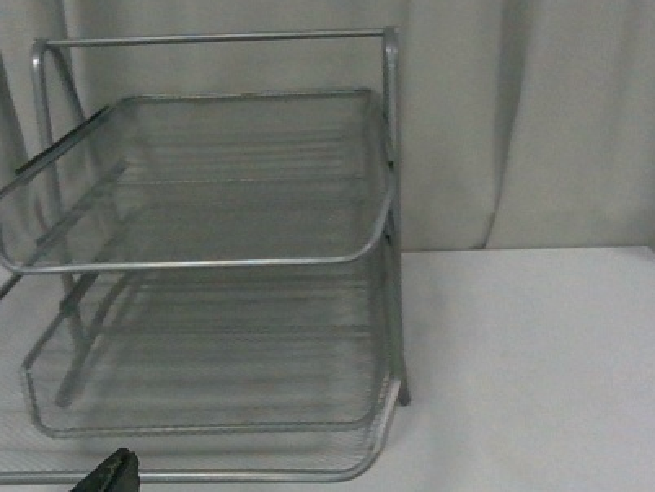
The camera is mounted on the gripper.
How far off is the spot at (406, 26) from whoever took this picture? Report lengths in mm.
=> It's 634 mm away.
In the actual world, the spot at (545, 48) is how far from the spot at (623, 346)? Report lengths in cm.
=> Just about 29.3 cm.
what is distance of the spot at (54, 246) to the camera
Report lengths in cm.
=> About 43.4 cm.
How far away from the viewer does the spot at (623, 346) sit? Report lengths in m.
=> Roughly 0.579 m from the viewpoint.
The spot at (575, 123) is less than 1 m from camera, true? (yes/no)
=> yes
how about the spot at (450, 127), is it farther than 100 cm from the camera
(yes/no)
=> no
